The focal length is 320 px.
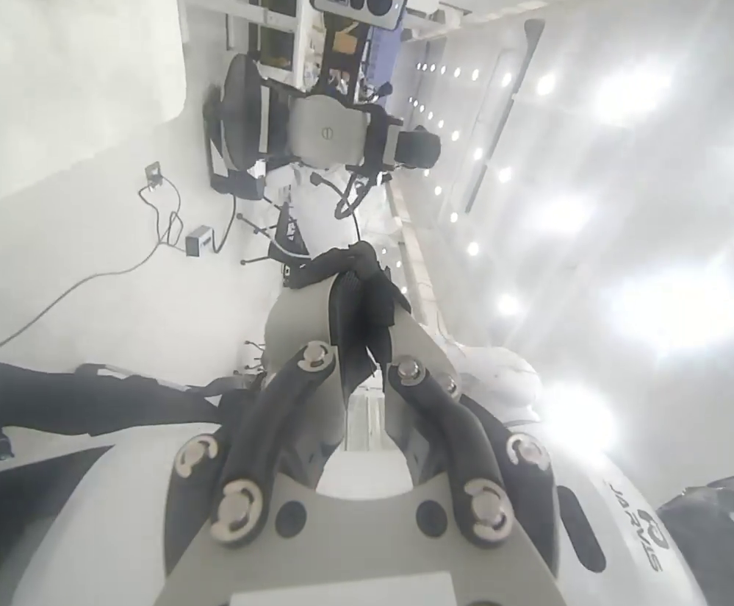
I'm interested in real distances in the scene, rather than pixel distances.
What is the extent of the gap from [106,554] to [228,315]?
3133 millimetres

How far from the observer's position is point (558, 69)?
4782 mm

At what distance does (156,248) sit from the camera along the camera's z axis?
5.767 feet

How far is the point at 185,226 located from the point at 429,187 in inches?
241.29

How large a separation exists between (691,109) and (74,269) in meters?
5.632

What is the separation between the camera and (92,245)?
4.260ft

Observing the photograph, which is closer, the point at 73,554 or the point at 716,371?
the point at 73,554

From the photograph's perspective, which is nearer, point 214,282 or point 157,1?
point 157,1

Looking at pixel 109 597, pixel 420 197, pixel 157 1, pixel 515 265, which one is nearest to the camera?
pixel 109 597

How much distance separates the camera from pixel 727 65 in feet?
10.704

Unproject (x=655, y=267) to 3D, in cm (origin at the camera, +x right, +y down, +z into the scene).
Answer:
(336.1, -42.9, 377.1)

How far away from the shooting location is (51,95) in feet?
0.865

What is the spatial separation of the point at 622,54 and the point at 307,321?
6.125 m

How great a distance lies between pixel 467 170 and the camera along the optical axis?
634.2 cm

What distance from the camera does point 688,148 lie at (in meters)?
3.524

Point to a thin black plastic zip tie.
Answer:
(373, 304)

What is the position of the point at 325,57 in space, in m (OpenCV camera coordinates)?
(-0.034, -0.205, 0.262)

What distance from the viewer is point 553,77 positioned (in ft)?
15.923
